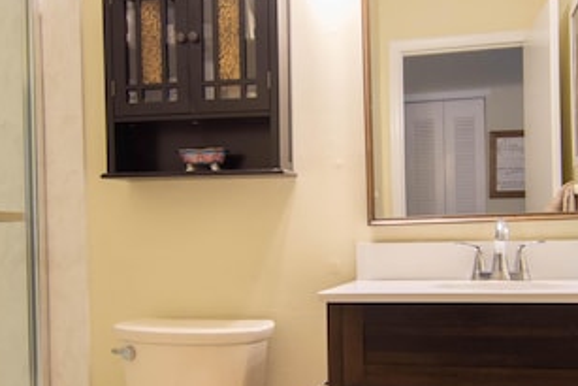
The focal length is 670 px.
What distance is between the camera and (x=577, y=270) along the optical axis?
5.73ft

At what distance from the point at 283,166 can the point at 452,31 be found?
0.60 meters

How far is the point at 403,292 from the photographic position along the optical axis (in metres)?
1.40

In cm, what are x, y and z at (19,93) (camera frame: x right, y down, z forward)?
(-81, -30, 211)

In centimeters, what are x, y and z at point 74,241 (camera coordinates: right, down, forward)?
(-66, 16, 212)

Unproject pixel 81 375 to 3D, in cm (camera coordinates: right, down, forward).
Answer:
(-64, 57, 209)

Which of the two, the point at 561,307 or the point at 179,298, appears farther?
the point at 179,298

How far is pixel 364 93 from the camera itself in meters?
1.93

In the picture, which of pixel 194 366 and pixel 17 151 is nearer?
pixel 194 366

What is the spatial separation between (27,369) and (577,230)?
1.66 meters

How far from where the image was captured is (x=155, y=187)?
206 centimetres

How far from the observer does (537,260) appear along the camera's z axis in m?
1.76

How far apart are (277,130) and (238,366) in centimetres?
65

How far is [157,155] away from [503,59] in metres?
1.05

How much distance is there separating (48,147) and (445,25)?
1.26 meters

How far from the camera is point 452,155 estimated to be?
185cm

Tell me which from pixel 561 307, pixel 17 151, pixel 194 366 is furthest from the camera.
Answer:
pixel 17 151

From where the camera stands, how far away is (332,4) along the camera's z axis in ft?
6.51

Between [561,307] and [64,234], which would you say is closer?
[561,307]

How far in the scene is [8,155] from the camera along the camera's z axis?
207cm

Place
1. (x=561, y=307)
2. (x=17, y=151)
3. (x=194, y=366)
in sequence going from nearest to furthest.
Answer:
1. (x=561, y=307)
2. (x=194, y=366)
3. (x=17, y=151)

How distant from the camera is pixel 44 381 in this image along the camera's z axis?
2090 millimetres

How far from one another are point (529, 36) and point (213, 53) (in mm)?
872
